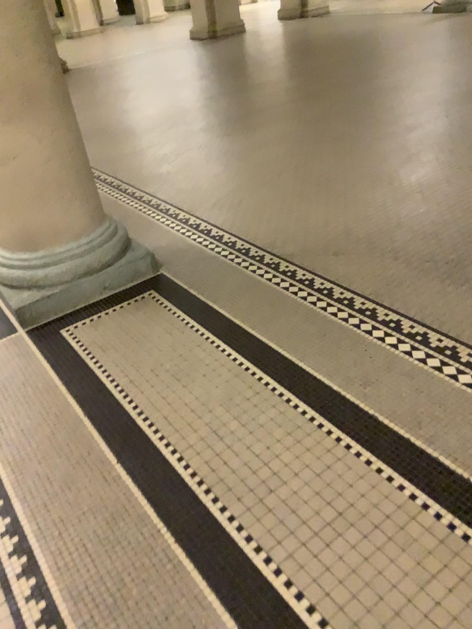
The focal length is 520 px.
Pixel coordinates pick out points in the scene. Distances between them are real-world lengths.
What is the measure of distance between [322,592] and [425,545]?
290 mm

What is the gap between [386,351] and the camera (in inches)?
77.6

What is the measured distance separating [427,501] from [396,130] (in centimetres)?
356

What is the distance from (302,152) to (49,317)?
250cm

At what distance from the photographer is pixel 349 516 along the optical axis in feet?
4.59

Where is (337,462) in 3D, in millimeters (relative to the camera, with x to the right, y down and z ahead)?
(305, 462, 1558)

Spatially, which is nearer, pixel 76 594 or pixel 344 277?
pixel 76 594

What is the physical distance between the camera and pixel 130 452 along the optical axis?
1691 mm

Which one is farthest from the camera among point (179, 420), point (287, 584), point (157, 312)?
point (157, 312)

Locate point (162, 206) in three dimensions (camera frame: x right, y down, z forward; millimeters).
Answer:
(-493, -689, 3533)

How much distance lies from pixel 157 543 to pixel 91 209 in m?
1.67

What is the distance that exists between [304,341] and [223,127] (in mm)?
3475

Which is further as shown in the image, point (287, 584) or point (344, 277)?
point (344, 277)

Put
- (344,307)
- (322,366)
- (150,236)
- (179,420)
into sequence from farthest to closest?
(150,236) → (344,307) → (322,366) → (179,420)

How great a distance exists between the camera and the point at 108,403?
191 centimetres

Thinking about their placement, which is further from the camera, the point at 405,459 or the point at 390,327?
the point at 390,327

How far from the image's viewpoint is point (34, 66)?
6.87ft

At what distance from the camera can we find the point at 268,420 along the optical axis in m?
1.74

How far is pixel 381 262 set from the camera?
253 cm

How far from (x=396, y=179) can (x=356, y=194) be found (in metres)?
0.32

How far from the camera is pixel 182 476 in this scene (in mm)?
1580

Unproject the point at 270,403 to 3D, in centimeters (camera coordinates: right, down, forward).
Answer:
(12, 33, 181)

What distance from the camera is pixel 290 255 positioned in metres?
2.71
